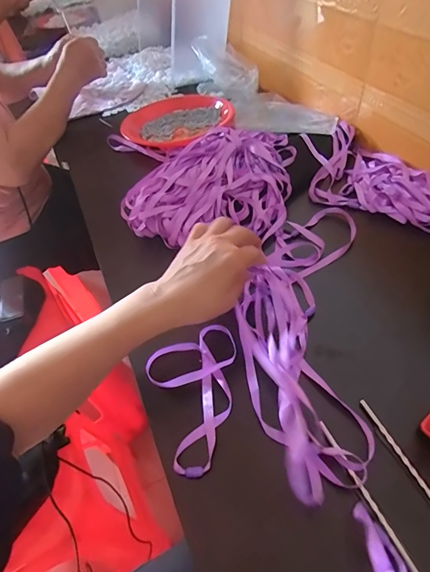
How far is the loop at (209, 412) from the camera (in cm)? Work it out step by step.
Edges: (167, 346), (204, 475)
Real span ~ 14.0 cm
Span in pixels = sqrt((204 - 167)**2 + (475 - 346)**2) = 134 px
Focal length ~ 380 px
Distance = focal length * real span / span in pixels = 380 * 14.0 / 134 = 39.7 cm
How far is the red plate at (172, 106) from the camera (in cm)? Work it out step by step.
Edges: (125, 138), (231, 103)
Real span ~ 23.5 cm
Span in pixels = sqrt((231 - 125)**2 + (138 - 103)**2) = 112 px
Distance = focal length * real span / span in pixels = 380 * 23.5 / 112 = 79.7 cm
